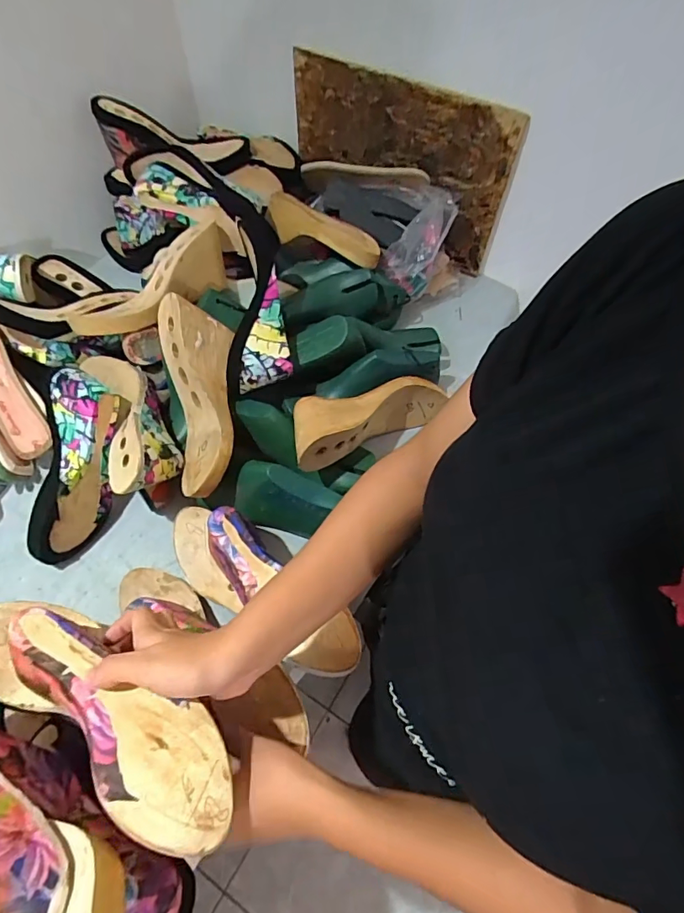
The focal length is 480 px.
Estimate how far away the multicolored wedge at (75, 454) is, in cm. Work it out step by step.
Edges: (79, 368), (55, 565)
True span ≈ 24.0 cm
Apparent span = √((79 − 55)² + (565 − 368)²) = 198 px
Distance from the camera = focal length × true span ÷ apparent span = 480 × 24.0 ÷ 198 = 58.2 cm
